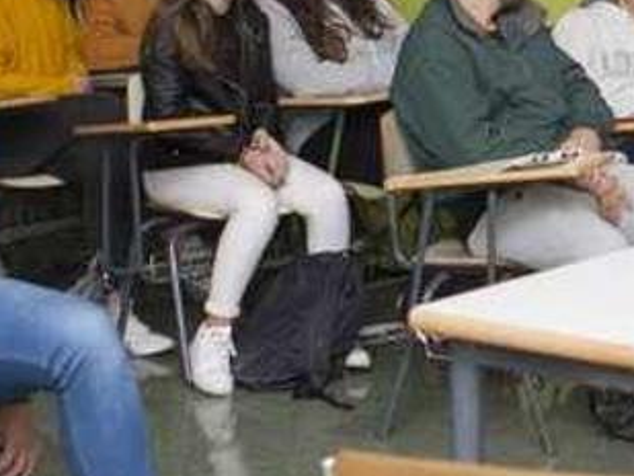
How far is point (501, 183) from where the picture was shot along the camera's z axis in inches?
210

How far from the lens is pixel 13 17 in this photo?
701 cm

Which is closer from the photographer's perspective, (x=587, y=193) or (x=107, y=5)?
(x=587, y=193)

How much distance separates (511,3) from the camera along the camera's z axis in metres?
6.04

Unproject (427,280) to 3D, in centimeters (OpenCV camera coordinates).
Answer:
(28, 11, 639)

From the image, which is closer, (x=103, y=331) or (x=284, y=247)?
(x=103, y=331)

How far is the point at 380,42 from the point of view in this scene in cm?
693

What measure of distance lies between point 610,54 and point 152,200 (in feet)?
3.98

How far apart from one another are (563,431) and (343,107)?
1.26 m

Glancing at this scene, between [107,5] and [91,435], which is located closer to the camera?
[91,435]

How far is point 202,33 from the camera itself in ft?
21.0

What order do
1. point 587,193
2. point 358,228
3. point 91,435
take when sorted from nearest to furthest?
point 91,435 → point 587,193 → point 358,228

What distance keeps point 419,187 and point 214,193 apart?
1.13 metres

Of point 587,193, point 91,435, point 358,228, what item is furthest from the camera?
point 358,228

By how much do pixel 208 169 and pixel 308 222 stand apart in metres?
0.28

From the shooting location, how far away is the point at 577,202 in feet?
18.8

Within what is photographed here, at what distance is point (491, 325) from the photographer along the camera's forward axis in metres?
3.43

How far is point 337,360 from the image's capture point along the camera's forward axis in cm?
619

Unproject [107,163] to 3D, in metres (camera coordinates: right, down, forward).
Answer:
(-0.52, -0.19, 6.52)

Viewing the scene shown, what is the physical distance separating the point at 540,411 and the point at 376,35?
1.57 metres

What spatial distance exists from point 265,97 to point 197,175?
0.29 metres

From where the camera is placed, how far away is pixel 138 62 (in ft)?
22.8

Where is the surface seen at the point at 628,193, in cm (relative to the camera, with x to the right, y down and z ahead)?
(73, -10, 588)
